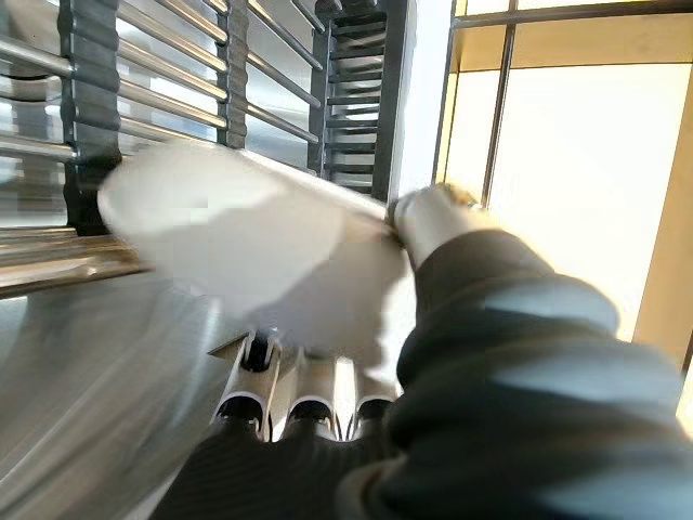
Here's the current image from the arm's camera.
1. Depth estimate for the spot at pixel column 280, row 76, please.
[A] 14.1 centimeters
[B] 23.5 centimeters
B
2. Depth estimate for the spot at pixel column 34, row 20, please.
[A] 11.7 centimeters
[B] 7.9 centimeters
A
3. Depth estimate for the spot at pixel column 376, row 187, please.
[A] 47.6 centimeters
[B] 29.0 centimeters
B
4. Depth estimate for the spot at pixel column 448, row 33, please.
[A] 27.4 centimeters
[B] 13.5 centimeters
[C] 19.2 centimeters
A
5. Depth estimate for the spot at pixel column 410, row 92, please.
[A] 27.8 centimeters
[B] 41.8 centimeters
A
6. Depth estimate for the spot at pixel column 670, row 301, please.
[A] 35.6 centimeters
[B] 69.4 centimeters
A
